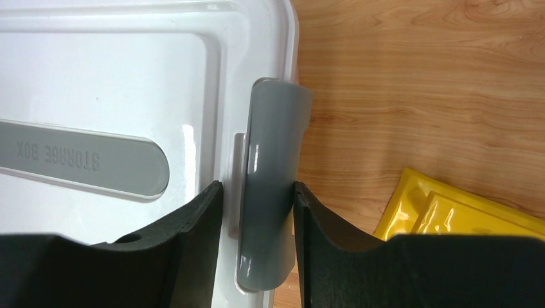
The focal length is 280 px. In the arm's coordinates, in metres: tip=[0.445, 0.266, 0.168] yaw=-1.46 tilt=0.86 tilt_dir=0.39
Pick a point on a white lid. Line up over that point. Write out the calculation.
White lid: at (96, 77)
Where the gripper would land: (258, 188)
Error right in the picture ~ -0.093 m
Error up in the picture ~ 0.063 m
Picture right, in the arm's axes = (cos(yaw), sin(yaw)) = (cos(-1.46), sin(-1.46)) = (0.111, -0.994)
Picture up, in the arm's axes = (-sin(yaw), cos(yaw)) = (0.994, 0.111)
Move = error right * picture right + error up * picture up = -0.093 * (0.111, -0.994) + 0.063 * (0.994, 0.111) = (0.052, 0.099) m
New position = tip + move = (0.445, 0.266) + (0.052, 0.099) = (0.497, 0.365) m
Length of the move = sqrt(0.052**2 + 0.099**2) = 0.112 m
Lined up before moving (within 0.02 m)? 0.112 >= 0.02, so no
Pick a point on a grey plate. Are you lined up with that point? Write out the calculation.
Grey plate: at (83, 161)
Where the gripper would land: (258, 188)
Error right in the picture ~ -0.108 m
Error up in the picture ~ 0.013 m
Picture right, in the arm's axes = (cos(yaw), sin(yaw)) = (cos(-1.46), sin(-1.46)) = (0.111, -0.994)
Picture up, in the arm's axes = (-sin(yaw), cos(yaw)) = (0.994, 0.111)
Move = error right * picture right + error up * picture up = -0.108 * (0.111, -0.994) + 0.013 * (0.994, 0.111) = (0.001, 0.109) m
New position = tip + move = (0.445, 0.266) + (0.001, 0.109) = (0.446, 0.375) m
Length of the move = sqrt(0.001**2 + 0.109**2) = 0.109 m
Lined up (within 0.02 m)? 0.109 >= 0.02, so no
